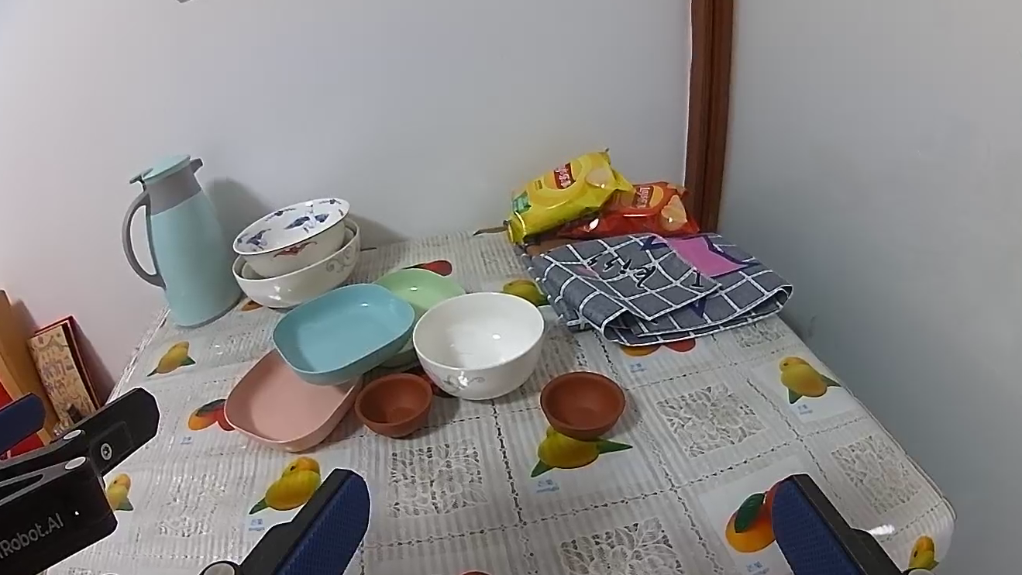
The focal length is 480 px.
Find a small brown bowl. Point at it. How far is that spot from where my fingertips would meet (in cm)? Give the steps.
Where the fingertips would meet: pixel (575, 471), depth ~ 12.9 cm
Small brown bowl: pixel (584, 404), depth ~ 42.3 cm
Forward = object depth - fingertip depth = 42.3 - 12.9 = 29.4 cm
Right of the fingertips ~ 1.1 cm
Down from the fingertips ~ 2.1 cm
Straight-line distance = sqrt(forward**2 + right**2 + down**2) = sqrt(29.4**2 + 1.1**2 + 2.1**2) = 29.5 cm
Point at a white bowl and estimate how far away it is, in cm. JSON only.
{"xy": [476, 344], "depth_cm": 48.7}
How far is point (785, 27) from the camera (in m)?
0.525
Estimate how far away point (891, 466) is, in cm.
35.1
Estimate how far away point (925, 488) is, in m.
0.326
